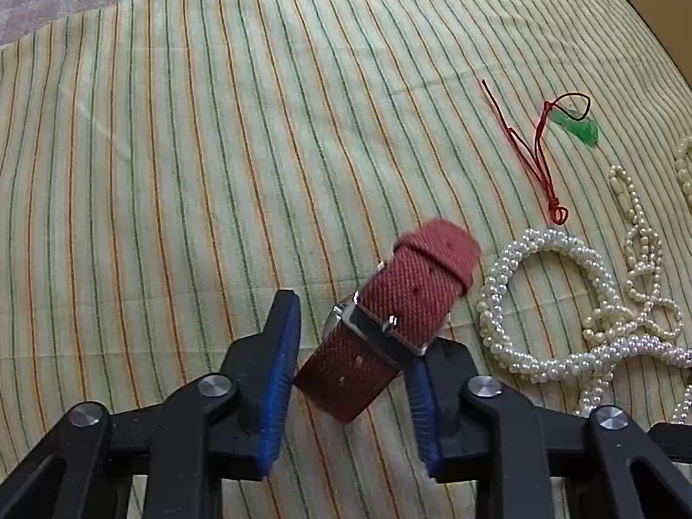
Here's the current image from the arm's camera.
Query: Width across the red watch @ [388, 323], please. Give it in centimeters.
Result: 2.1
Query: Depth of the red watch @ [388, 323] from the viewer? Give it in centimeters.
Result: 9.2
